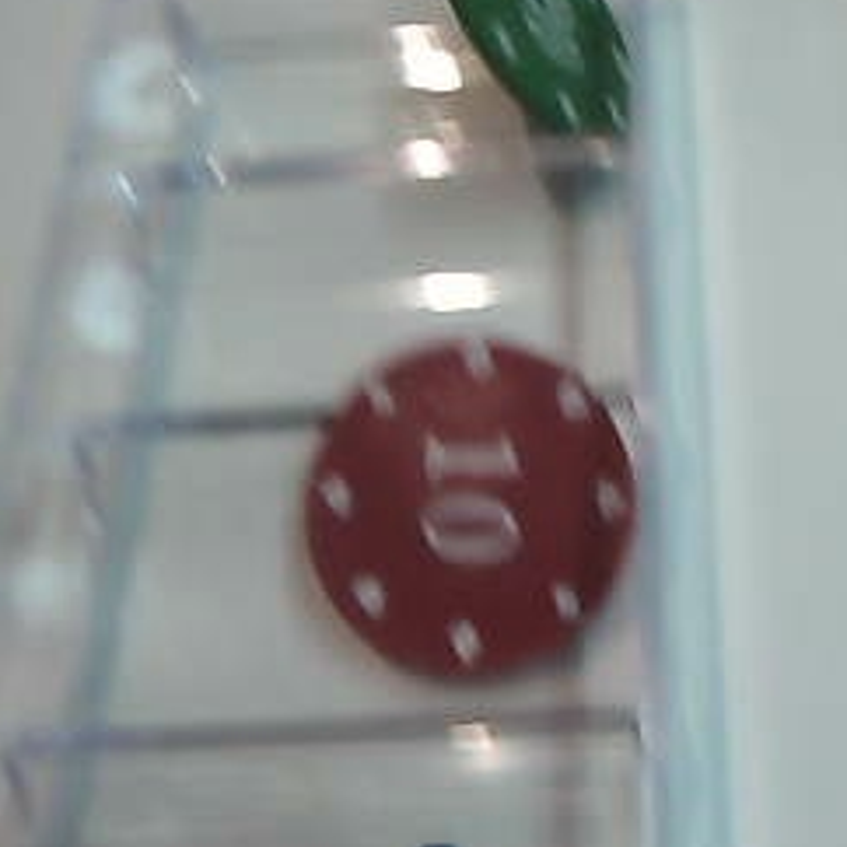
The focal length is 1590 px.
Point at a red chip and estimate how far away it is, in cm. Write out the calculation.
Location: (474, 474)
Edge pixels: (402, 666), (536, 353)
Size in the image = sqrt((536 - 402)**2 + (666 - 353)**2) = 340 px
Actual size ~ 4.2 cm
Depth = focal length * actual size / size in the image = 1590 * 4.2 / 340 = 19.6 cm
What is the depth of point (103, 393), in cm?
21.7
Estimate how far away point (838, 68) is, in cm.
23.7
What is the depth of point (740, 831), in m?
0.17
